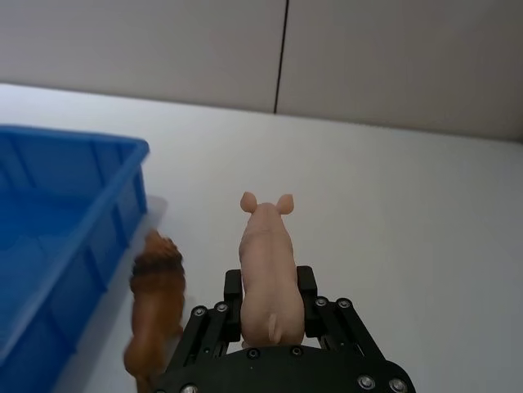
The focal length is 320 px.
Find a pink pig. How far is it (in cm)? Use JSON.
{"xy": [273, 314], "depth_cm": 14.1}
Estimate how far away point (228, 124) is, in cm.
49.4
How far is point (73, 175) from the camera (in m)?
0.315
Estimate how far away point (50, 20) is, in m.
0.485
